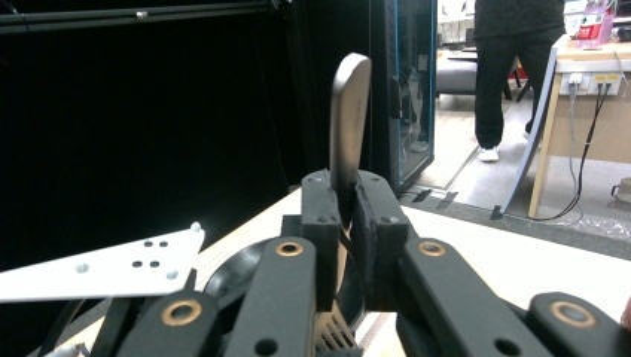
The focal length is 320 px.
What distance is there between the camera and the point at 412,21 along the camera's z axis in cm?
159.1

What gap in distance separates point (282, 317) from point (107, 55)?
3.662ft

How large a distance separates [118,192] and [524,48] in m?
2.080

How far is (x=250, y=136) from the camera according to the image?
55.25 inches

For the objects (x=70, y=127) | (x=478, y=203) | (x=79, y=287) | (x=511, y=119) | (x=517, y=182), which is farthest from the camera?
(x=511, y=119)

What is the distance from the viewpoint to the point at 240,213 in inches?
55.72

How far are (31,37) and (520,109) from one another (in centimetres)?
340.5

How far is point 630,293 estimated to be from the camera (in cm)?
35.7

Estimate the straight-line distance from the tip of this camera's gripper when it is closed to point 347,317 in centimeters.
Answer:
28.1

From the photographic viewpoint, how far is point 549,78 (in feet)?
4.203

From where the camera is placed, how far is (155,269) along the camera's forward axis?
5.85 inches

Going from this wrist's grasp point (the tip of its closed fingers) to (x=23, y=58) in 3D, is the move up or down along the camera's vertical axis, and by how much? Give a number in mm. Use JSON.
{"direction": "up", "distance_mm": 298}

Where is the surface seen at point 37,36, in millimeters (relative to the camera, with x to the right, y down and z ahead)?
(-685, -352, 798)

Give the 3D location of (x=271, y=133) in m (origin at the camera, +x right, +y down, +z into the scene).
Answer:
(-0.198, -0.210, 1.505)

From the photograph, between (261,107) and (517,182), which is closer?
(261,107)

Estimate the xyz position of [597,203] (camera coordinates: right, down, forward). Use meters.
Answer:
(1.387, 0.121, 1.571)

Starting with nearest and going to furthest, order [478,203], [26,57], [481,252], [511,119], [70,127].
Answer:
[481,252] → [26,57] → [70,127] → [478,203] → [511,119]

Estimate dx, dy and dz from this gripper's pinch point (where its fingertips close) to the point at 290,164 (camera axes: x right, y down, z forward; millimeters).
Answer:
(-127, -77, 1536)

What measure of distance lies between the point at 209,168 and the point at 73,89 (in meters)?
0.502

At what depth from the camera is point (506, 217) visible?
5.131 ft

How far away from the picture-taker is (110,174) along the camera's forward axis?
0.981 metres

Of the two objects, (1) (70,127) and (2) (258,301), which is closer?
(2) (258,301)

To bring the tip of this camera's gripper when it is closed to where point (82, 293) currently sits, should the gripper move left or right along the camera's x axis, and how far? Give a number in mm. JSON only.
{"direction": "left", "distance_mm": 103}

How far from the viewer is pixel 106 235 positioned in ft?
3.263

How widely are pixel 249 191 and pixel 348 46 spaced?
0.751m

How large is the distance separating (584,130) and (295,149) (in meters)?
1.224

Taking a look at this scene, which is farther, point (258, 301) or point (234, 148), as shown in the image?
point (234, 148)
